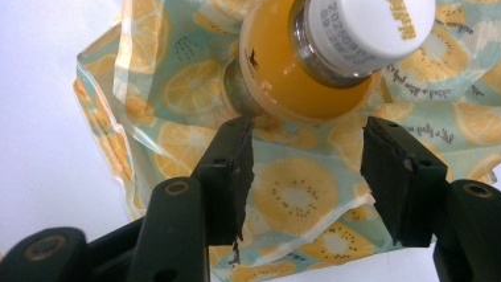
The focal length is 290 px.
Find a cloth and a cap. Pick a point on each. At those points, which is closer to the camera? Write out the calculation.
Cloth: at (298, 192), depth ≈ 16.6 cm
Cap: at (369, 11), depth ≈ 7.0 cm
Comparison: 7.0 < 16.6
Closer to the camera: cap
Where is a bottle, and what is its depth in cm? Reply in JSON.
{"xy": [311, 68], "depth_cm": 9.3}
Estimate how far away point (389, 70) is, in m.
0.208
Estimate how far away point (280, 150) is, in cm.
16.3
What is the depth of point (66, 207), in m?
0.193
